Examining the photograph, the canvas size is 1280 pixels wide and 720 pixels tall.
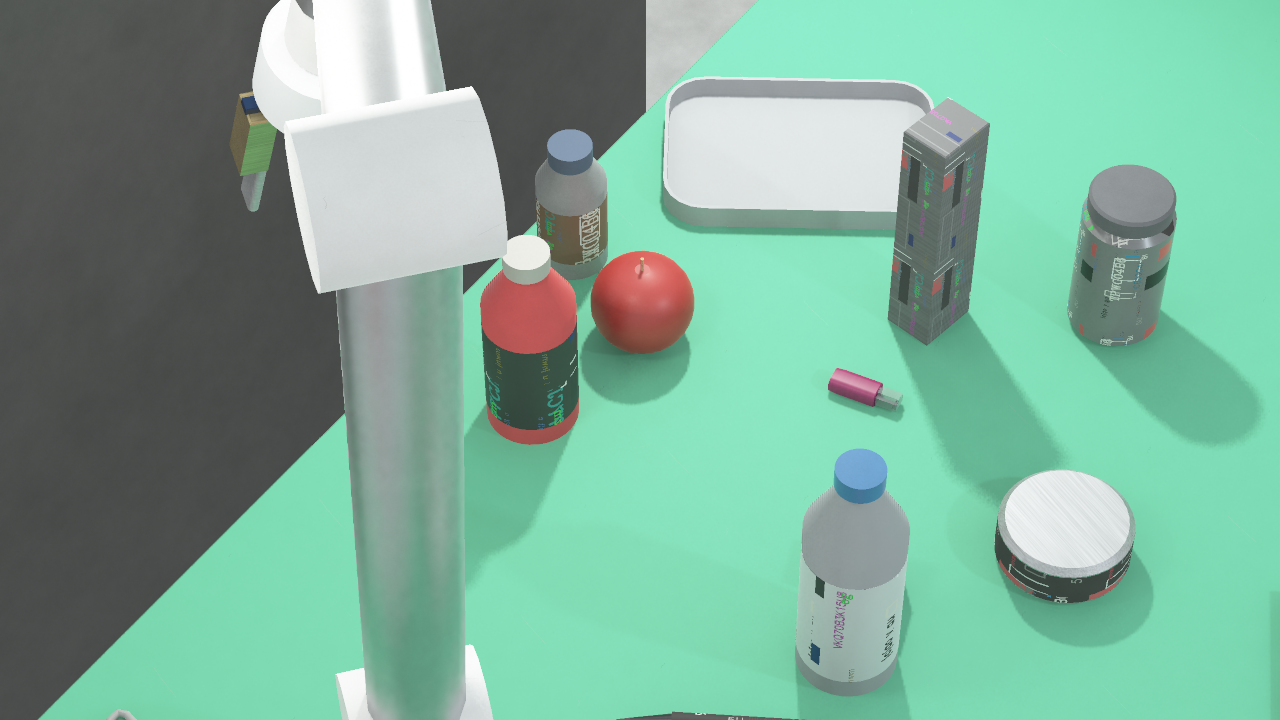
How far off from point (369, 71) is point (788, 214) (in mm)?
835

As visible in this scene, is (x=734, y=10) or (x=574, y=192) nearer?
(x=574, y=192)

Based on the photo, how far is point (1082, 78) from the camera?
2.195 meters

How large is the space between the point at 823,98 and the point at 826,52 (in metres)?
0.051

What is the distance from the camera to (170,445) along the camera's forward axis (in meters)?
2.412

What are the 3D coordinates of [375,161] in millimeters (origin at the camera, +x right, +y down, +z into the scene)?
(-104, -78, 1204)

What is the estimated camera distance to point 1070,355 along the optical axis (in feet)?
6.630

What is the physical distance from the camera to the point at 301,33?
5.304ft

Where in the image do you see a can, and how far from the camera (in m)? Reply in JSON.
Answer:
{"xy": [1064, 536], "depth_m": 1.877}

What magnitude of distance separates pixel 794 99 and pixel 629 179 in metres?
0.141

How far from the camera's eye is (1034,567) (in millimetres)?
1865

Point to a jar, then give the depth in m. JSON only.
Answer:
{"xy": [1122, 255], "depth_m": 1.953}

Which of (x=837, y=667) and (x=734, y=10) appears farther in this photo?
(x=734, y=10)

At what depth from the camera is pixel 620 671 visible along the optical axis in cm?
185.4

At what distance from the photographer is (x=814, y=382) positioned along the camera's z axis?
2.006 m

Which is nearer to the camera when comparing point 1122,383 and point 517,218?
point 1122,383

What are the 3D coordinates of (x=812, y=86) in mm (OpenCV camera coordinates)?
(123, -195, 2173)

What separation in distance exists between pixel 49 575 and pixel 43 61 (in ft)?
1.561

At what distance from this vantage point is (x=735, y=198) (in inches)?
83.19
